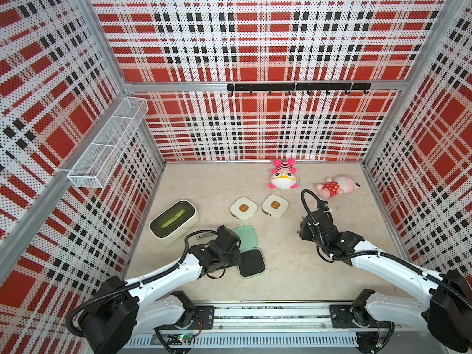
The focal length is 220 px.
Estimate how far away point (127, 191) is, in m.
0.966
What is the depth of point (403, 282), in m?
0.470
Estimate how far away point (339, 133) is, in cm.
114.4
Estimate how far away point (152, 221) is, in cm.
92.3
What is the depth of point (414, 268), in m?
0.471
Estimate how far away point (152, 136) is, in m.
1.124
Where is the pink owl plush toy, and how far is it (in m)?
(283, 177), 1.073 m
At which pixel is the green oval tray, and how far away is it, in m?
(177, 220), 0.935 m
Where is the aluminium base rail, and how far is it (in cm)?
(234, 327), 74.2 cm
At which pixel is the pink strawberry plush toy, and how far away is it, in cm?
(341, 184), 104.2 cm
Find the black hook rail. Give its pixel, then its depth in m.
(232, 87), 0.893 m
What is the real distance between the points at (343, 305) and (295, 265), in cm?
21.0
